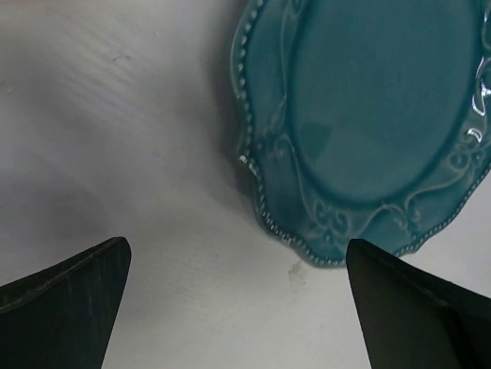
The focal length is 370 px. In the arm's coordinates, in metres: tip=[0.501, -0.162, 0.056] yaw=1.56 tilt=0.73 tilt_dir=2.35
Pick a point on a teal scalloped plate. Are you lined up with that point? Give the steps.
Teal scalloped plate: at (383, 112)
Going straight down, the gripper lands at: (205, 218)
Offset right in the image ≈ 0.100 m
Offset up in the image ≈ 0.043 m
Image right, in the arm's axes = (cos(yaw), sin(yaw)) = (cos(1.56), sin(1.56)) = (0.011, 1.000)
Image up, in the arm's axes = (-sin(yaw), cos(yaw)) = (-1.000, 0.011)
Move = offset right * image right + offset up * image up = 0.100 * (0.011, 1.000) + 0.043 * (-1.000, 0.011) = (-0.042, 0.100) m
New position = tip + move = (0.501, -0.162) + (-0.042, 0.100) = (0.459, -0.062) m
Distance to move = sqrt((-0.042)^2 + 0.100^2) = 0.108 m
Lined up (within 0.02 m)? 0.108 >= 0.02, so no
